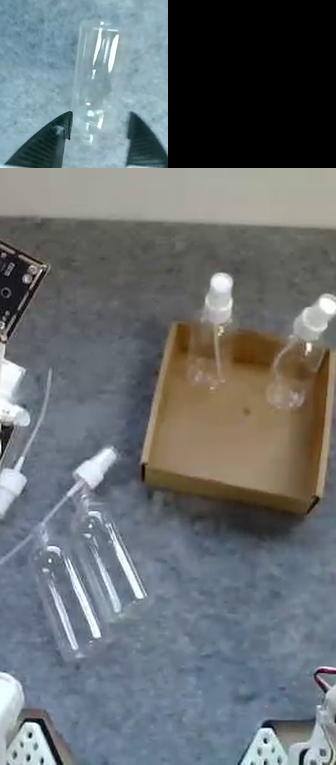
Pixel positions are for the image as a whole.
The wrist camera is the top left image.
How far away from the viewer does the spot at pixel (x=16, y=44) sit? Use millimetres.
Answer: ~156 millimetres
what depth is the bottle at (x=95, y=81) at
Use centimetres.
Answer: ~16.6 centimetres
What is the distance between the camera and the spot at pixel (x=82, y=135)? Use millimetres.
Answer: ~197 millimetres
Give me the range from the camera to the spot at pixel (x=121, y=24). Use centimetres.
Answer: ~14.1 centimetres
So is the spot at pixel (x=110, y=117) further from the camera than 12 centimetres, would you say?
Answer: yep
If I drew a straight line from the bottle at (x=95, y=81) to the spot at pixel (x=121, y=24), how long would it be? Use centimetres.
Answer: ~5.6 centimetres
